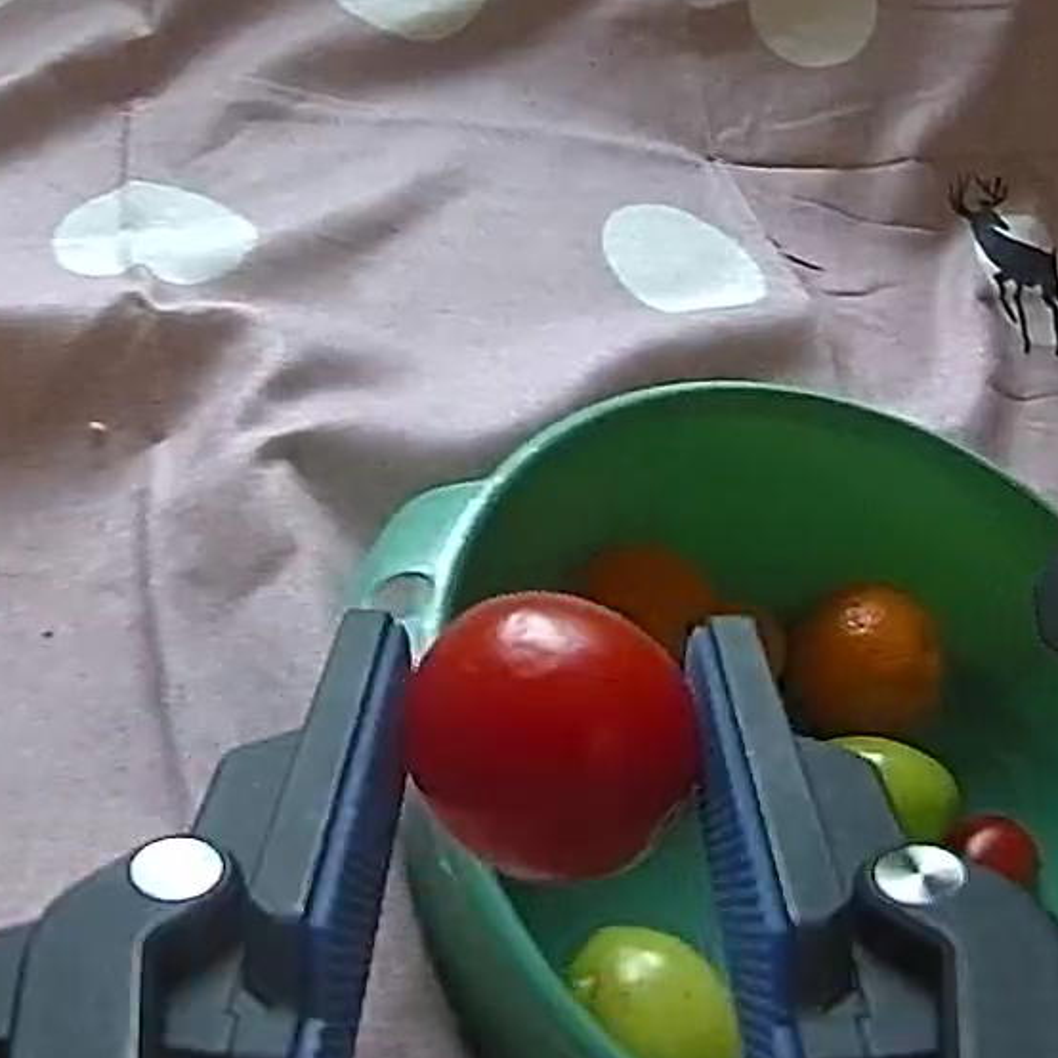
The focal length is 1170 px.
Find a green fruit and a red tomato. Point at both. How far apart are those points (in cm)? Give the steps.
Green fruit: pixel (648, 982), depth ≈ 21.0 cm
Red tomato: pixel (552, 724), depth ≈ 10.4 cm
Gap in the image plane ≈ 9.2 cm
Depth gap = 21.0 - 10.4 = 10.6 cm
Distance = sqrt(gap in the image plane^2 + depth gap^2) = sqrt(9.2^2 + 10.6^2) = 14.0 cm
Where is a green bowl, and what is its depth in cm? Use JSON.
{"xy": [785, 491], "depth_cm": 30.4}
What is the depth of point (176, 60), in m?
0.427
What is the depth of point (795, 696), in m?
0.298
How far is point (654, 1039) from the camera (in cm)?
20.1
